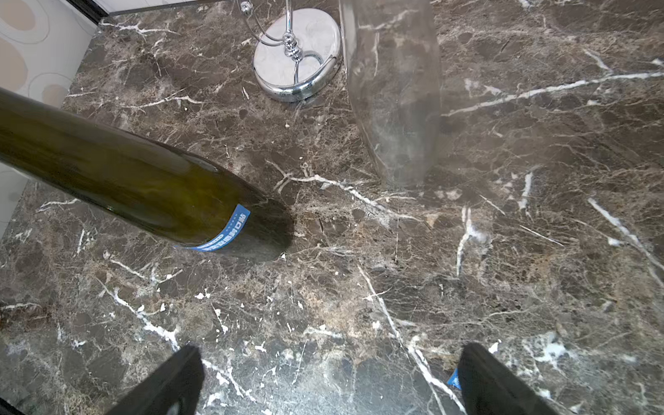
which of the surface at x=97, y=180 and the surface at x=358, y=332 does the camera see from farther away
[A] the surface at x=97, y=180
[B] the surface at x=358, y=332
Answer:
B
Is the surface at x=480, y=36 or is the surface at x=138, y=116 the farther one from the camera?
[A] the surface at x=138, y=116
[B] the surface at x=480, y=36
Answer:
A
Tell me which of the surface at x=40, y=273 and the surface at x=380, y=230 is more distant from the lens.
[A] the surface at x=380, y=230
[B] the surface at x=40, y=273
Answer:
B
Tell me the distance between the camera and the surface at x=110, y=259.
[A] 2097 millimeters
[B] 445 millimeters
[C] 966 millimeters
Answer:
B
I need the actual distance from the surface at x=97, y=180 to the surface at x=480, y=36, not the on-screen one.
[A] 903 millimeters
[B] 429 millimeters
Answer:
B
